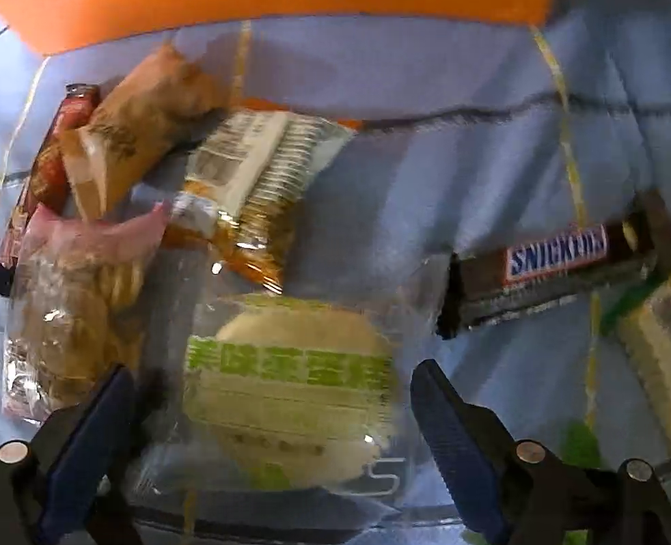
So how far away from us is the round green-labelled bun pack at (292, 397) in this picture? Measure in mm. Approximately 117 mm.
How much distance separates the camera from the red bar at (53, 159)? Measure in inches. Somewhere near 6.8 in.
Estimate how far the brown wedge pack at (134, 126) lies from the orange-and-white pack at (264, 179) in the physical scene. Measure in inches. About 2.5 in apart.
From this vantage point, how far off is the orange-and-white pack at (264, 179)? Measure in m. Somewhere near 0.150 m.
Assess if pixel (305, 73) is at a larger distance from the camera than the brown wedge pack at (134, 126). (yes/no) Yes
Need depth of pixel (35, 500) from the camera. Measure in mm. It's 56 mm away.
